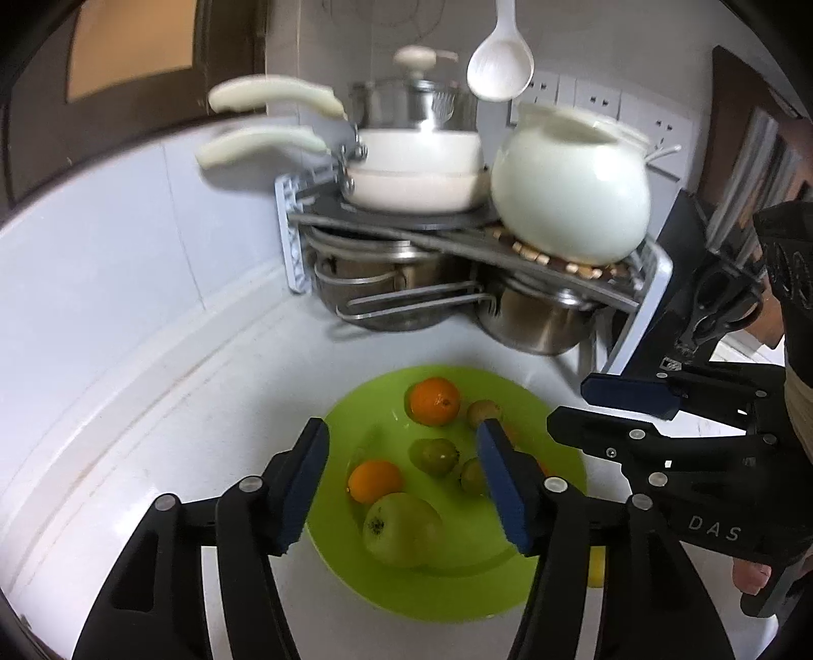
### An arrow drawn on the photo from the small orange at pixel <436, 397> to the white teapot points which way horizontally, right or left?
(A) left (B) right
(B)

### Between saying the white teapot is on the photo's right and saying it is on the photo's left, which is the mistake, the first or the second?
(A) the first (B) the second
(B)

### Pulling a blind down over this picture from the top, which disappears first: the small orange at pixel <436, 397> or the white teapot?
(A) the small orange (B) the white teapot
(B)

